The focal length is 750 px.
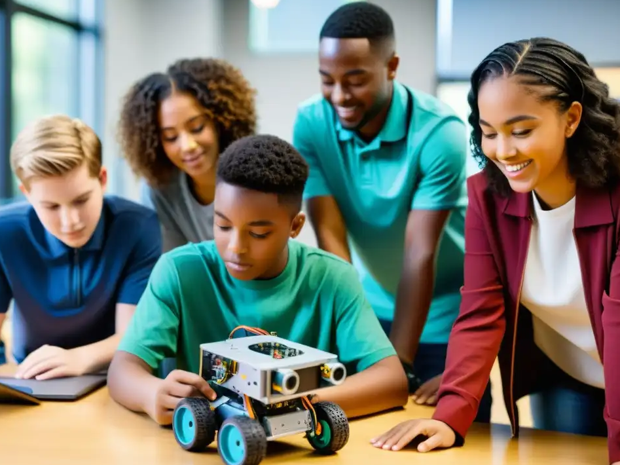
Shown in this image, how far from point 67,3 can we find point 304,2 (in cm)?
177

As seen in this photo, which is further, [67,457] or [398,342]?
[398,342]

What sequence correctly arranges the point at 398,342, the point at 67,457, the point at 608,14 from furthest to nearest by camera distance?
1. the point at 608,14
2. the point at 398,342
3. the point at 67,457

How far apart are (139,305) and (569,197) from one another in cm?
86

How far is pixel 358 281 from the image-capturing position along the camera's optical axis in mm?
1580

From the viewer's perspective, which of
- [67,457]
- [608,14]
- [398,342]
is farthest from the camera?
[608,14]

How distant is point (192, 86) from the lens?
2048 mm

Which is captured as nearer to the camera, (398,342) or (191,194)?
(398,342)

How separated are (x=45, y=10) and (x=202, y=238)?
3300mm

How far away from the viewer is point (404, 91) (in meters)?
1.97

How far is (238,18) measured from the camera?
5.89 meters

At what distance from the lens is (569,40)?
5.34 m

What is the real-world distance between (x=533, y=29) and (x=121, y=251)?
4.36m

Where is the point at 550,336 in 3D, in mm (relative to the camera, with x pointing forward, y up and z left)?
(1520, -213, -491)

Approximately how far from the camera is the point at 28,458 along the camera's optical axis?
1187 millimetres

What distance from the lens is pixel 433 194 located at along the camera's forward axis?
6.13 ft

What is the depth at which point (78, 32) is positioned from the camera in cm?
516

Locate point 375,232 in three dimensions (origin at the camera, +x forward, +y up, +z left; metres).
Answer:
(2.03, 0.00, -0.18)

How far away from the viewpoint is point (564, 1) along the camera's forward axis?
5297mm

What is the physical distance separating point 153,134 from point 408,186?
0.72 m

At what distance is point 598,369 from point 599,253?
0.29 metres

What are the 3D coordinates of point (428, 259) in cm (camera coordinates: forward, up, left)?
(181, -6, -29)

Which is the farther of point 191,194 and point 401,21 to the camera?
point 401,21
